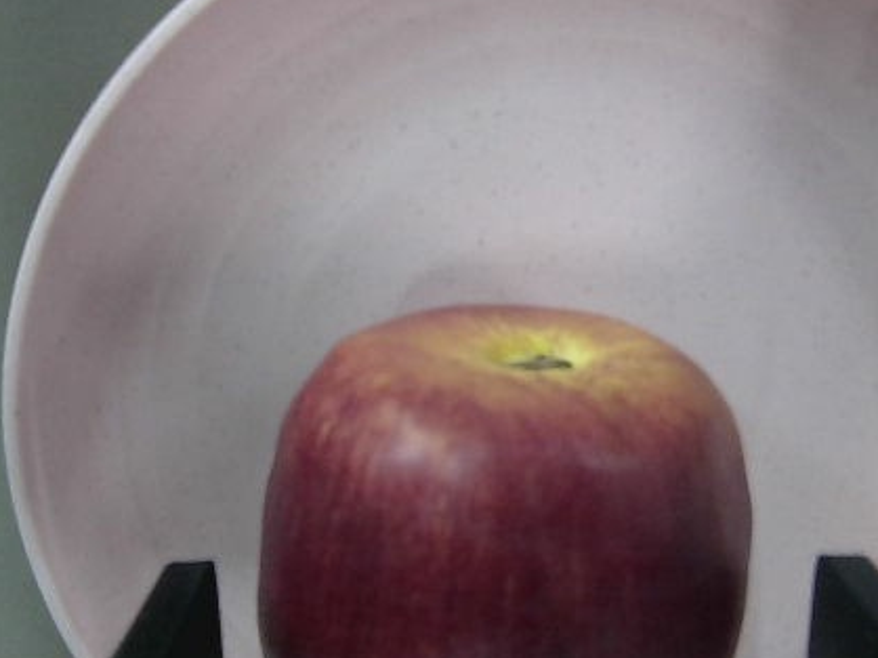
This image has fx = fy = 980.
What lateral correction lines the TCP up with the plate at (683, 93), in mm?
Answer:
right: 29 millimeters
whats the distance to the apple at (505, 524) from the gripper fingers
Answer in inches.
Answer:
1.6 inches
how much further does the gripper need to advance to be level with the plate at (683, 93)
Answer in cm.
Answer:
2.5 centimeters
